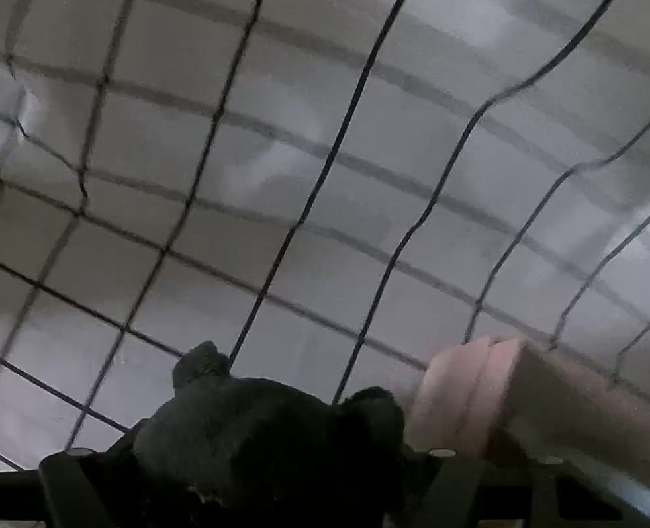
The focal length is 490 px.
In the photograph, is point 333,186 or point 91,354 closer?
point 91,354

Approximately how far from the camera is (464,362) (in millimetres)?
174

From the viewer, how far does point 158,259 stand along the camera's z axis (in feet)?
0.641

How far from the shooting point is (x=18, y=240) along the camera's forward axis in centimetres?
18.7

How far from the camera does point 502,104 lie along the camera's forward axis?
0.620ft

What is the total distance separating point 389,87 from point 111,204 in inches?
4.94

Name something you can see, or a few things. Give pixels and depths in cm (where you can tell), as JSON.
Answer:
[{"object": "dark plush", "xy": [265, 454]}, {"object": "pink box", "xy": [471, 395], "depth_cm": 15.6}]

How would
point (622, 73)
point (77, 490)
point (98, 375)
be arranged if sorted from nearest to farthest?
point (77, 490) < point (622, 73) < point (98, 375)

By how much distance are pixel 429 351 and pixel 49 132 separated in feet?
0.635

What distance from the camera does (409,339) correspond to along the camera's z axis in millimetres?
203

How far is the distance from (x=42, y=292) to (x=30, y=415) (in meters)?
0.051

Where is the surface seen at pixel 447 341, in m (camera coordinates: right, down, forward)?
(0.052, 0.032, 0.205)

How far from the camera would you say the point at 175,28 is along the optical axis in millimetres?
169

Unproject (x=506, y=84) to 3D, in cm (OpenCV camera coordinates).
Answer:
(7.4, -7.3, 18.3)

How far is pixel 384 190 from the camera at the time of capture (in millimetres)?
212

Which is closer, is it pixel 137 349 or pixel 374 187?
pixel 137 349

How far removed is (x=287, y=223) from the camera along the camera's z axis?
8.26 inches

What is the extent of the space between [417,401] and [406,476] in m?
0.095
